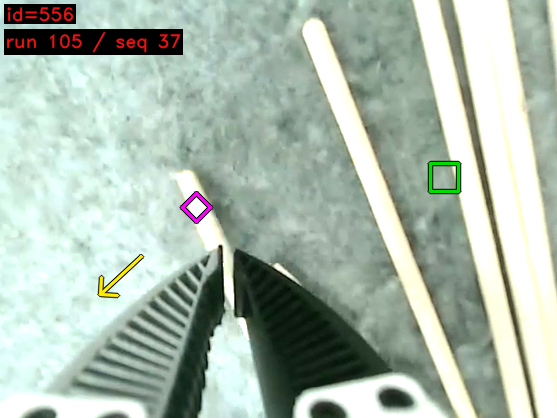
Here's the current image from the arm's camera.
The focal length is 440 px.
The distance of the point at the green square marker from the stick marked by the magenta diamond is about 78 mm.
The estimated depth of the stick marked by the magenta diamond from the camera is 138 mm.
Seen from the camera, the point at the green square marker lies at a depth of 140 mm.
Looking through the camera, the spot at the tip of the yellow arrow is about 150 mm away.
